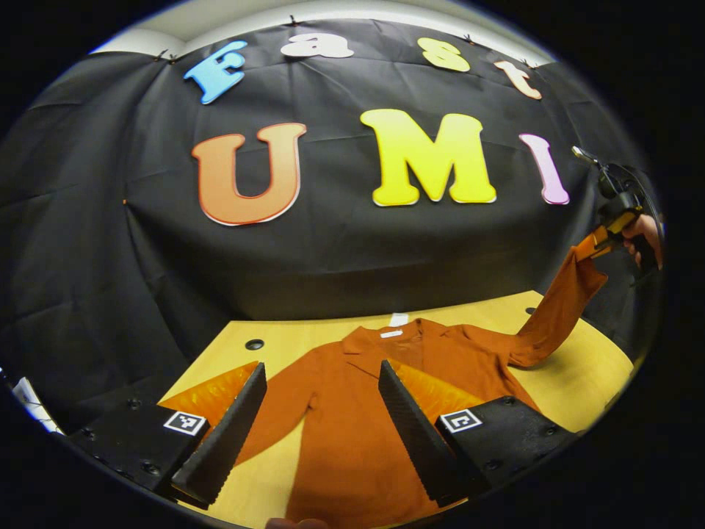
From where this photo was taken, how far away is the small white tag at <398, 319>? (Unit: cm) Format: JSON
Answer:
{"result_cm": 63.0}
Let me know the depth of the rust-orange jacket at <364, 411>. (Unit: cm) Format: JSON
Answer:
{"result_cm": 30.7}
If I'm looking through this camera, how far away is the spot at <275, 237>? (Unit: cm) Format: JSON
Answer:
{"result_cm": 54.2}
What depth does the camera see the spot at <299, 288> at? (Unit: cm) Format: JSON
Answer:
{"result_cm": 59.6}
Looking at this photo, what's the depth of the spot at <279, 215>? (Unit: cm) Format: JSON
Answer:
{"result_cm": 52.9}
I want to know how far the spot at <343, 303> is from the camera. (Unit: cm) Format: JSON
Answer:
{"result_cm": 63.0}
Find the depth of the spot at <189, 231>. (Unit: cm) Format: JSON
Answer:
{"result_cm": 50.4}
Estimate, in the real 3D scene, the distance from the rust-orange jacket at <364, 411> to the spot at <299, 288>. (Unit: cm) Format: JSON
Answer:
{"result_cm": 38.5}
